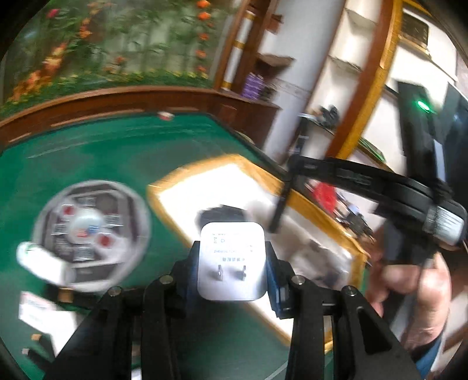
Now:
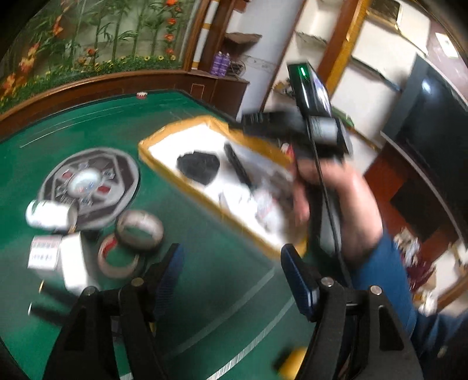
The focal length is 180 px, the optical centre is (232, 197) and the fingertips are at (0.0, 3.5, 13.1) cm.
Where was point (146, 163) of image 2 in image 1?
[157, 214]
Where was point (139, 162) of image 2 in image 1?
[150, 211]
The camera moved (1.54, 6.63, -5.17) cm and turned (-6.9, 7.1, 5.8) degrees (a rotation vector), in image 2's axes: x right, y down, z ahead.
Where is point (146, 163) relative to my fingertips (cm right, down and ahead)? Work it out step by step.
Match in image 1: (157, 214)
Lens distortion: too large to triangulate
Depth by eye ≈ 29.2 cm
Right of the camera ≈ -15.3 cm
Down from the camera ≈ -6.0 cm
Offset = (right, down, depth) - fingertips = (-15.3, -6.0, 29.2) - (0.0, 3.5, 13.1) = (-15.3, -9.5, 16.1) cm
Is that point where the fingertips would close? no
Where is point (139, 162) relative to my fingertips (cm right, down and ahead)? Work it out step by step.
Match in image 1: (150, 211)
Lens distortion: too large to triangulate
Depth by eye ≈ 29.3 cm
Right of the camera ≈ -16.8 cm
Down from the camera ≈ -6.3 cm
Offset = (right, down, depth) - fingertips = (-16.8, -6.3, 29.3) - (0.0, 3.5, 13.1) = (-16.8, -9.8, 16.2) cm
Is that point where the fingertips would close? no
